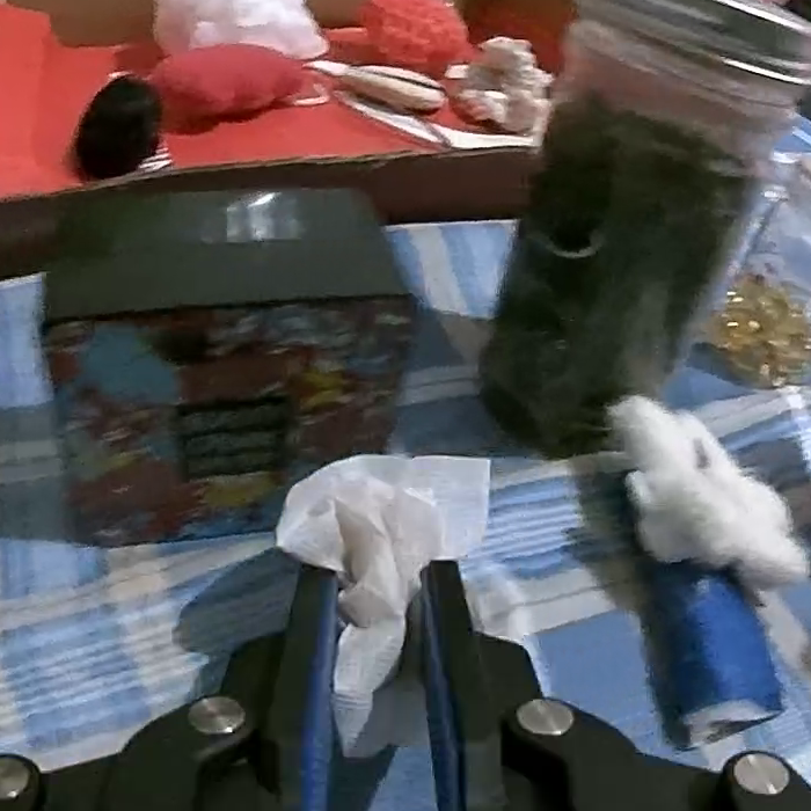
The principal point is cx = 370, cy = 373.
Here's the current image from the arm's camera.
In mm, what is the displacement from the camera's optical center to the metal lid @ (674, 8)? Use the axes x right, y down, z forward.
[58, -77, 115]
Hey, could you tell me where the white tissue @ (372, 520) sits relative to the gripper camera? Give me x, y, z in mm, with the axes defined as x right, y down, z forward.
[-1, 22, 128]
